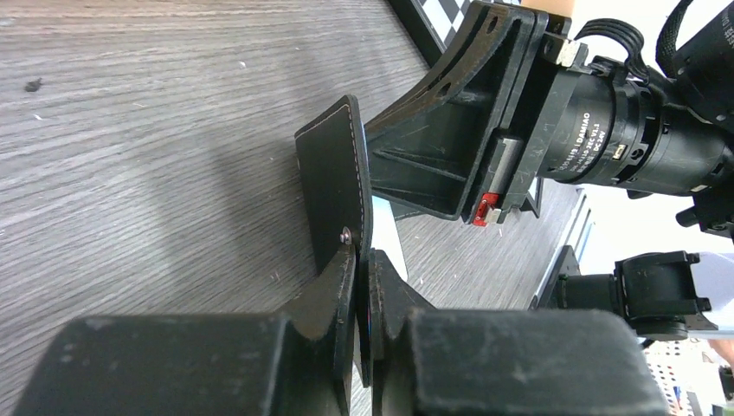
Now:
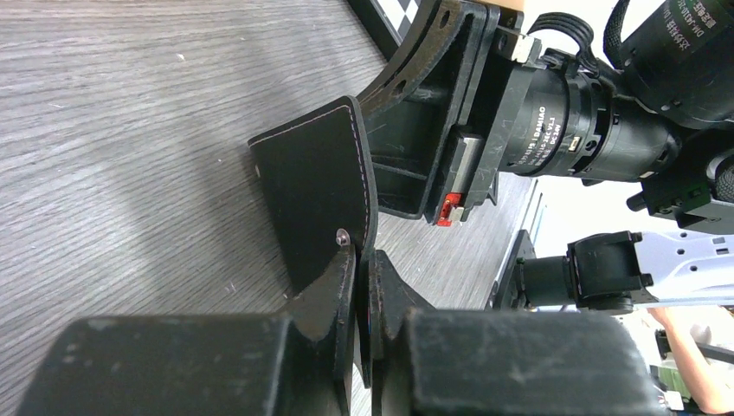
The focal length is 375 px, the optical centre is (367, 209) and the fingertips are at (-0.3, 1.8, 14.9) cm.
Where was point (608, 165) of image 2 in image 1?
[656, 175]
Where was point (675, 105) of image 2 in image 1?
[731, 115]
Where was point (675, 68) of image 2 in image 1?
[731, 77]
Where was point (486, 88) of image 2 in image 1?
[530, 92]
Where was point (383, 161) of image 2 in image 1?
[423, 161]
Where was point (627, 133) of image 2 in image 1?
[677, 143]
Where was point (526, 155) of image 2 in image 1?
[568, 161]
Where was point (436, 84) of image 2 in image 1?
[480, 88]
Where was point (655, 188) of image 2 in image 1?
[708, 203]
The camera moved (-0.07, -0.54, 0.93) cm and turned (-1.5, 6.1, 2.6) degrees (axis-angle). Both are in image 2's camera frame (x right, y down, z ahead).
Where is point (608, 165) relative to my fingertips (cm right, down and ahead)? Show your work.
In image 1: (656, 175)
Lens distortion: small
Without the rotation = (656, 175) rotated by (1.5, -6.1, -2.6) degrees = (596, 156)
Parallax in x = 596 − 608 = -12 px
Pixels from centre = 596 − 367 = 229 px
Depth = (focal length × move right − pixels from centre × move ahead) / parallax = (375 × (-0.07) − 229 × 0.93) / (-12) = (-26.25 − 212.97) / (-12) = -239.22 / (-12) = 19.9 cm
Right of the camera ≈ 13.0 cm
Down from the camera ≈ -2.4 cm
Offset = (right, down, depth) − fingertips = (13.0, -2.4, 19.9) − (-0.3, 1.8, 14.9) = (13.3, -4.2, 5.0) cm
Between the fingers? no
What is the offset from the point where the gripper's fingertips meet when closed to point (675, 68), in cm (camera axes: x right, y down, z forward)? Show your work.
In image 1: (731, 77)
Lens distortion: small, but the shift is too small to rely on once the turn is undone
Depth ≈ 15.1 cm
Right of the camera ≈ 12.6 cm
Down from the camera ≈ -5.7 cm
Offset = (right, down, depth) − fingertips = (12.6, -5.7, 15.1) − (-0.3, 1.8, 14.9) = (12.9, -7.5, 0.2) cm
Between the fingers? no
